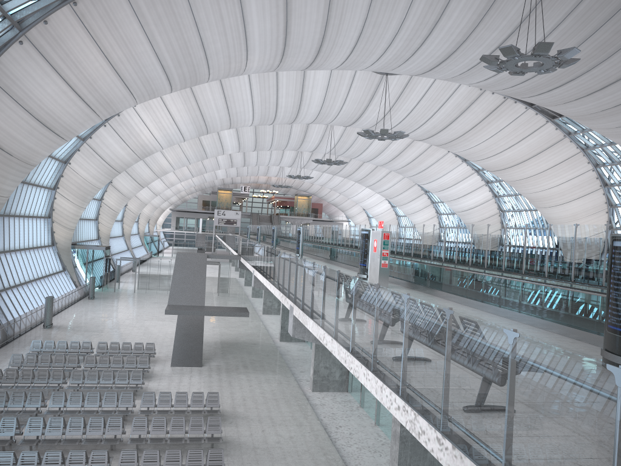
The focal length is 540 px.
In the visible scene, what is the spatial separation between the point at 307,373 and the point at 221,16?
1702 cm

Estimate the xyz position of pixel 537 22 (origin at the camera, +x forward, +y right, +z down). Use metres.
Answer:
(27.16, 11.47, -10.64)

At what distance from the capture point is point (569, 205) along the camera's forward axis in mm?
51600

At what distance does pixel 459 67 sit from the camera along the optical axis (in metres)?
31.9

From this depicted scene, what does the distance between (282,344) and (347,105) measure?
22.9 m

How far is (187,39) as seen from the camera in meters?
25.1

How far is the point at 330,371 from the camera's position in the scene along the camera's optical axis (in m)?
22.7

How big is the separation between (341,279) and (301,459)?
951cm

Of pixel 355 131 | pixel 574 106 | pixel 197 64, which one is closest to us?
pixel 197 64

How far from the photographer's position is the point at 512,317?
1171 centimetres

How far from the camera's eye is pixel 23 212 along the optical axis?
119 ft

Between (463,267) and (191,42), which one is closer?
(463,267)

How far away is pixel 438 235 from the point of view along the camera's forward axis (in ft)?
63.9

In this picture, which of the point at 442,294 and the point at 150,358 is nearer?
the point at 442,294

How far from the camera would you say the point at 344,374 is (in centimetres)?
2288

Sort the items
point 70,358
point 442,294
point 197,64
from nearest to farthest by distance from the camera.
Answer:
point 442,294 < point 70,358 < point 197,64

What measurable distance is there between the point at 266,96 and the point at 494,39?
19769 mm

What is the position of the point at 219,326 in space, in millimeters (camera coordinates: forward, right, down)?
(35655, -6051, 6172)

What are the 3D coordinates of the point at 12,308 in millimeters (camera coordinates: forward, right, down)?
(31009, -17186, 4353)

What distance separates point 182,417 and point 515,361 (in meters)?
14.3

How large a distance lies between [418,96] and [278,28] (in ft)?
69.1

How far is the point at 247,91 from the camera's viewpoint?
42186mm
